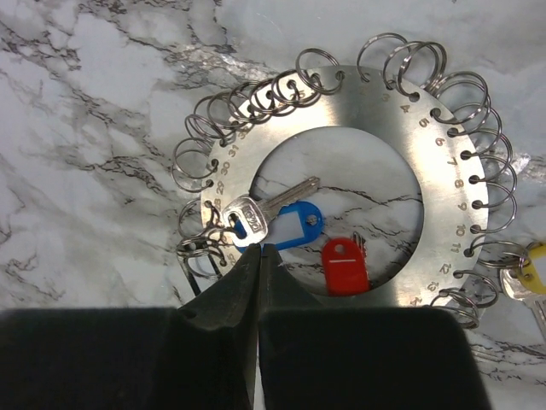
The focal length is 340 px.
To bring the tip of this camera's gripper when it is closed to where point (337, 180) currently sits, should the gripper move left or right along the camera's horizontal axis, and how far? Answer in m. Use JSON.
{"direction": "right", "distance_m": 0.037}

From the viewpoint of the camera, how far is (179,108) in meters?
0.179

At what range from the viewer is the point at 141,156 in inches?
7.54

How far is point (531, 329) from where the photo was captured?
16.1cm

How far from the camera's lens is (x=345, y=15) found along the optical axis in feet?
0.487

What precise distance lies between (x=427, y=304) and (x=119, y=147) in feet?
0.615

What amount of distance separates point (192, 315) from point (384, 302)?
0.126 m

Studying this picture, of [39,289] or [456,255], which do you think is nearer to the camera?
[456,255]

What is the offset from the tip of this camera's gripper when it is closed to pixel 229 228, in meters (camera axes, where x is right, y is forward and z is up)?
(-0.018, 0.031, 0.008)

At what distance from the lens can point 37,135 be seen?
20.6cm

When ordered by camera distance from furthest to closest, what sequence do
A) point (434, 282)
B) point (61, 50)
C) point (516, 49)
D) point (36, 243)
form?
point (36, 243) > point (61, 50) > point (434, 282) > point (516, 49)

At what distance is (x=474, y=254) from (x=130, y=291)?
20.1 cm

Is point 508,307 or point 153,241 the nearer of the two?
point 508,307

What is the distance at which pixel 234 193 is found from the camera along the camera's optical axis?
178 millimetres

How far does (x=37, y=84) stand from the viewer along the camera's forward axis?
0.647 feet

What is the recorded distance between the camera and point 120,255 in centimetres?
21.3

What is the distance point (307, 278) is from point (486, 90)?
0.395 feet

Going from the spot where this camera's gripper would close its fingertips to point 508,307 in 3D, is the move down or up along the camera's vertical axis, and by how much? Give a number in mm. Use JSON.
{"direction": "down", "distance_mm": 29}

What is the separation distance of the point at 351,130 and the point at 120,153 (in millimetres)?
131

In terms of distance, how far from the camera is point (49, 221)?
221mm

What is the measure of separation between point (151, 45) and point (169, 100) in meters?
0.029

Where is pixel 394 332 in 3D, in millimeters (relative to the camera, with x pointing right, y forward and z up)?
(12, 32, -12)

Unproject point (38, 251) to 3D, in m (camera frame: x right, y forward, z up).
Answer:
(-0.164, 0.230, -0.031)

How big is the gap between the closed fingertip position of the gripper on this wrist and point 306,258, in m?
0.040

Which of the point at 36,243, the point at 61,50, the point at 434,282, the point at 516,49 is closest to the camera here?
the point at 516,49

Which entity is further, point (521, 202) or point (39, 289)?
point (39, 289)

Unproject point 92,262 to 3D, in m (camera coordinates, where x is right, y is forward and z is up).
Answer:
(-0.121, 0.220, -0.037)
